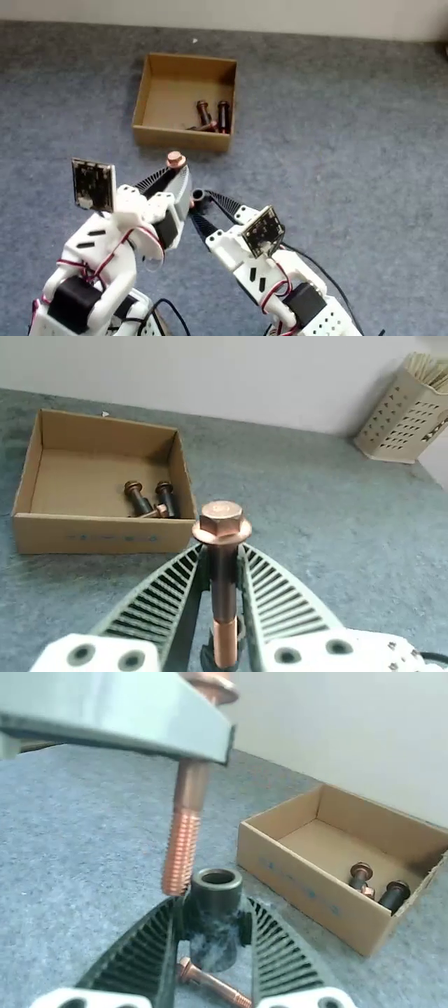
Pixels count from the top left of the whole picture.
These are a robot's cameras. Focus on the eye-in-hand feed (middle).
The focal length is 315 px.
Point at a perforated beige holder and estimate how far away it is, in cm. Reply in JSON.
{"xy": [409, 410], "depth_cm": 55.9}
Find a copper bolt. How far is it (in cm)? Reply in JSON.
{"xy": [223, 581], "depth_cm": 12.2}
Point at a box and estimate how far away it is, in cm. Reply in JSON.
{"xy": [77, 476], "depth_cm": 35.5}
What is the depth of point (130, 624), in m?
0.09
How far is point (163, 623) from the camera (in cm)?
9.0
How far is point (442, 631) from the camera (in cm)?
39.0
